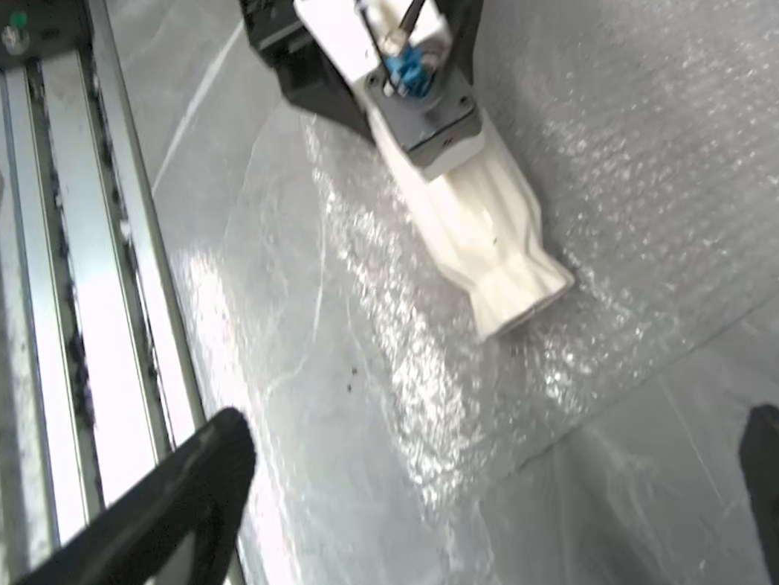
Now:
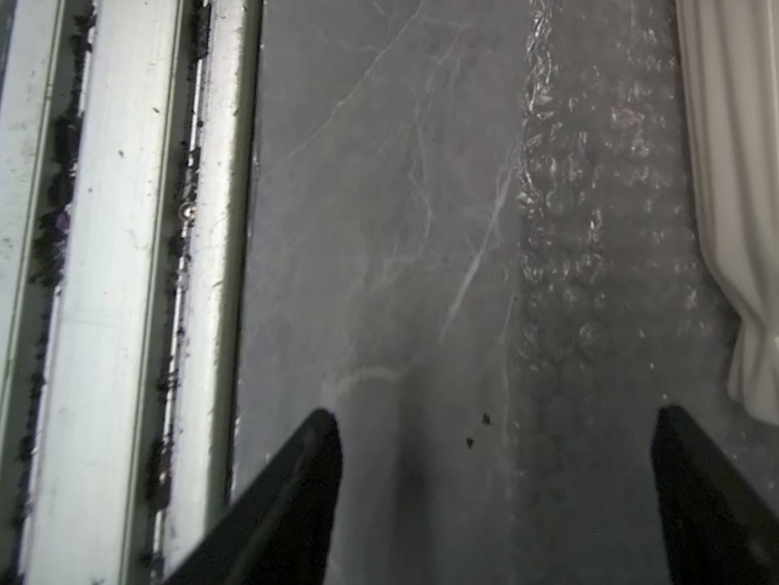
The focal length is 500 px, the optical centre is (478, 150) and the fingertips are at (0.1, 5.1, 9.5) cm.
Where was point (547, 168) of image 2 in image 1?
[347, 232]
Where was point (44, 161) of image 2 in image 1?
[68, 364]
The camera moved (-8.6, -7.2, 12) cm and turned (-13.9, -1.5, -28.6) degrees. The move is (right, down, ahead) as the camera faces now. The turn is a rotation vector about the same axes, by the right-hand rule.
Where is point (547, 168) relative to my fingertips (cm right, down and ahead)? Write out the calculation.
In image 1: (347, 232)
Lens distortion: small
Without the rotation = (347, 232) rotated by (13.9, 1.5, 28.6) degrees = (366, 45)
Shift in x = 366 - 547 = -181 px
Pixels from centre = 366 - 478 = -112 px
Depth = (focal length * move right - pixels from centre * move ahead) / shift = (500 * (-8.6) - (-112) * 12) / (-181) = (-4300 - (-1344)) / (-181) = -2956 / (-181) = 16.3 cm
Right of the camera = (x - centre x) * depth / focal length = (547 - 478) * 16.3 / 500 = 2.2 cm
Down from the camera = (y - centre y) * depth / focal length = (168 - 150) * 16.3 / 500 = 0.6 cm
From the fingertips = (right, down, depth) - fingertips = (2.2, 0.6, 16.3) - (0.1, 5.1, 9.5) = (2.1, -4.5, 6.8) cm
Between the fingers? no
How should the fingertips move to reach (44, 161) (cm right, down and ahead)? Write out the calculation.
In image 1: (68, 364)
Lens distortion: small, but non-square pixels can throw off triangulation
Depth by eye ≈ 13.6 cm
Right of the camera = (x - centre x) * depth / focal length = (44 - 478) * 13.6 / 500 = -11.8 cm
Down from the camera = (y - centre y) * depth / focal length = (161 - 150) * 13.6 / 500 = 0.3 cm
From the fingertips = (right, down, depth) - fingertips = (-11.8, 0.3, 13.6) - (0.1, 5.1, 9.5) = (-11.9, -4.8, 4.1) cm
Between the fingers? no
